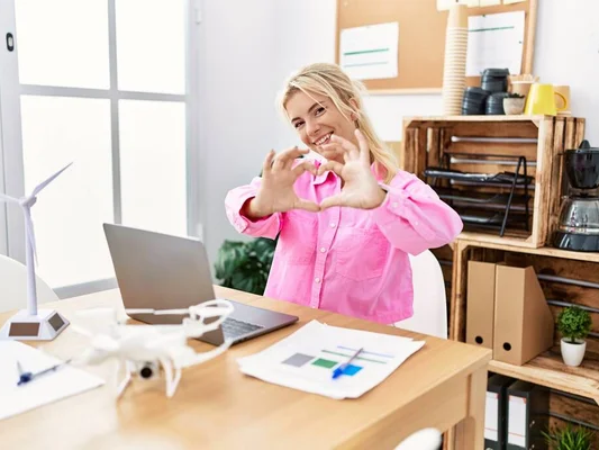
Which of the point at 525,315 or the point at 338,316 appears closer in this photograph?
the point at 338,316

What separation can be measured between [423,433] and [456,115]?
177 cm

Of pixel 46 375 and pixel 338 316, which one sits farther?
pixel 338 316

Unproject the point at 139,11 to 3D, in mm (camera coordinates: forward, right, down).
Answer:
(2702, -669, -893)

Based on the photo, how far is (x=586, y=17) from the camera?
219 centimetres

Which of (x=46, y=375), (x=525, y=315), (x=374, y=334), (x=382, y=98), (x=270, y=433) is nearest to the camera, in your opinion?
(x=270, y=433)

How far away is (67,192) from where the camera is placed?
2.52 meters

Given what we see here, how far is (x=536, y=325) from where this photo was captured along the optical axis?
86.3 inches

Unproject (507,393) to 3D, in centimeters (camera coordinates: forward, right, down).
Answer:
(223, 71, 58)

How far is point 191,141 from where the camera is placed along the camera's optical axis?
2909 mm

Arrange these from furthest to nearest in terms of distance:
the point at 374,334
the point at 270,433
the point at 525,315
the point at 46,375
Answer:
the point at 525,315 → the point at 374,334 → the point at 46,375 → the point at 270,433

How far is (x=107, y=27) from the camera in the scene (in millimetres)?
2568

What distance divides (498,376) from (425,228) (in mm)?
1195

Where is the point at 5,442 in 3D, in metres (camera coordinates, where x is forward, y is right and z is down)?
(0.80, -0.37, 0.27)

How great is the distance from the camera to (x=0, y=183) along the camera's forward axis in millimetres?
2269

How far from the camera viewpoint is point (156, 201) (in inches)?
112

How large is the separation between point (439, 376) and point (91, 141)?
1.96m

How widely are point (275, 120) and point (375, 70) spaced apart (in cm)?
63

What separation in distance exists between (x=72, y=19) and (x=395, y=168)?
1541mm

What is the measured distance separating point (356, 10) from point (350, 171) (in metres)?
1.75

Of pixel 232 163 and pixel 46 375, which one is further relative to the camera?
pixel 232 163

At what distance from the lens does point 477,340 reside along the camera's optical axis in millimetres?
2241

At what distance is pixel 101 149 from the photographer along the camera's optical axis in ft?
8.58
